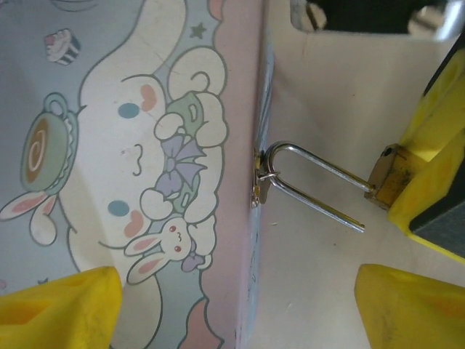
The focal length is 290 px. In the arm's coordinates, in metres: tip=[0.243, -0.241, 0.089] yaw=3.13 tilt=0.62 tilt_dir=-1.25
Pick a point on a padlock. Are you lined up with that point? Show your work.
Padlock: pixel (389, 177)
Where the gripper would land if it went straight down: (238, 279)
Gap right in the picture ≈ 0.060 m
Gap up in the picture ≈ 0.036 m
Picture right, in the arm's axes = (cos(yaw), sin(yaw)) = (cos(3.13), sin(3.13)) = (-1.000, 0.012)
Picture up, in the arm's axes = (-sin(yaw), cos(yaw)) = (-0.012, -1.000)
Move = gap right × picture right + gap up × picture up = 0.060 × (-1.000, 0.012) + 0.036 × (-0.012, -1.000) = (-0.060, -0.035) m
Target = tip + move = (0.243, -0.241) + (-0.060, -0.035) = (0.183, -0.276) m
Distance to move = √((-0.060)² + (-0.035)²) = 0.069 m
Lined up (within 0.02 m)? 0.069 ≥ 0.02, so no
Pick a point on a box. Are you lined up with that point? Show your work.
Box: pixel (109, 145)
Where the gripper would land if it went straight down: (238, 279)
Gap right in the picture ≈ -0.041 m
Gap up in the picture ≈ 0.044 m
Picture right, in the arm's axes = (cos(yaw), sin(yaw)) = (cos(3.13), sin(3.13)) = (-1.000, 0.012)
Picture up, in the arm's axes = (-sin(yaw), cos(yaw)) = (-0.012, -1.000)
Move = gap right × picture right + gap up × picture up = -0.041 × (-1.000, 0.012) + 0.044 × (-0.012, -1.000) = (0.040, -0.044) m
Target = tip + move = (0.243, -0.241) + (0.040, -0.044) = (0.283, -0.285) m
Distance to move = √(0.040² + (-0.044)²) = 0.059 m
Lined up (within 0.02 m)? 0.059 ≥ 0.02, so no
